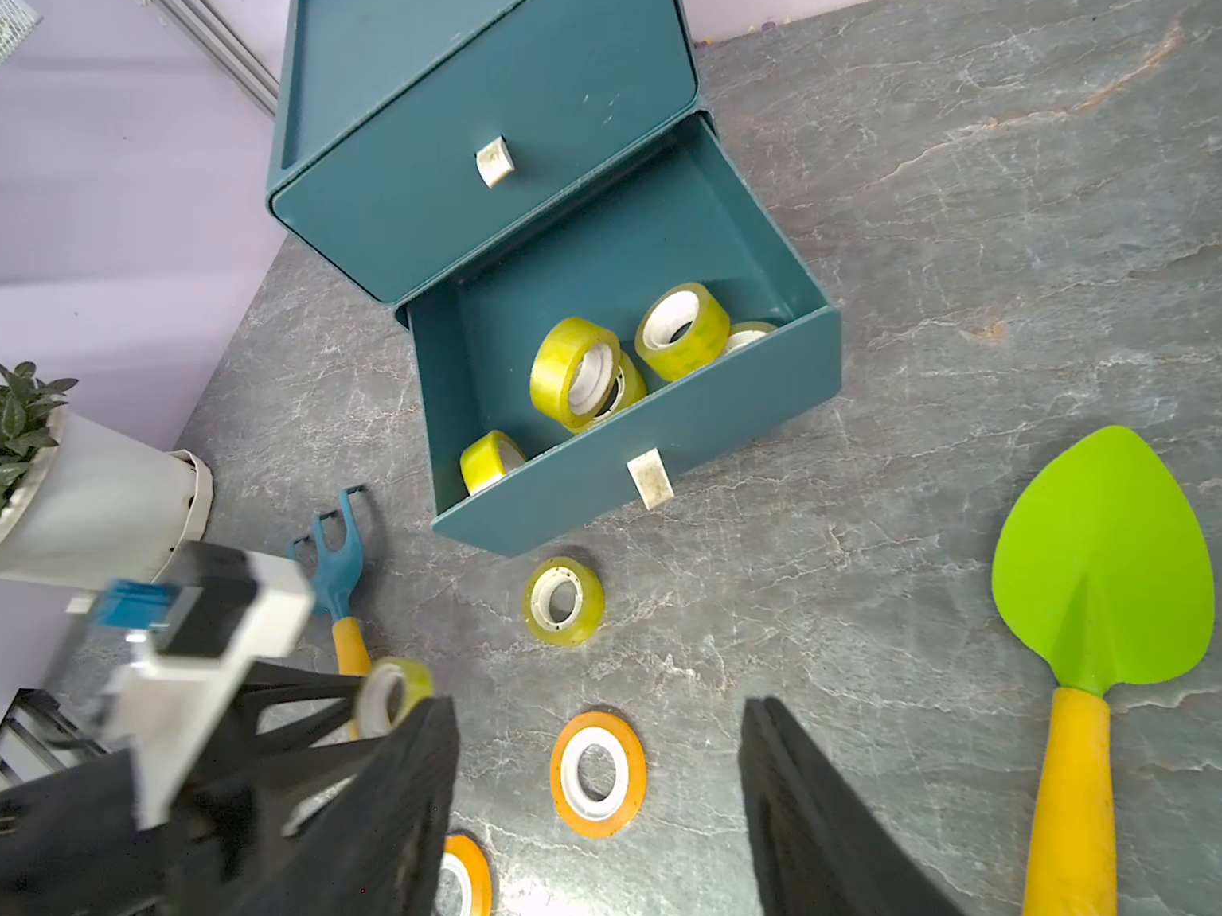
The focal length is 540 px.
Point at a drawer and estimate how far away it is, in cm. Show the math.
Position in the image: (575, 78)
Edge pixels: (328, 259), (677, 3)
Span in pixels = sqrt((677 - 328)^2 + (259 - 3)^2) = 433 px
Real span: about 18.5 cm
Distance = focal length * real span / span in pixels = 540 * 18.5 / 433 = 23.1 cm
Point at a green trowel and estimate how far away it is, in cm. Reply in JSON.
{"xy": [1100, 569], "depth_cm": 23.4}
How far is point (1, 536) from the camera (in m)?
0.42
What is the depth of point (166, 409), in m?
0.64
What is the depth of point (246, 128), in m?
0.69
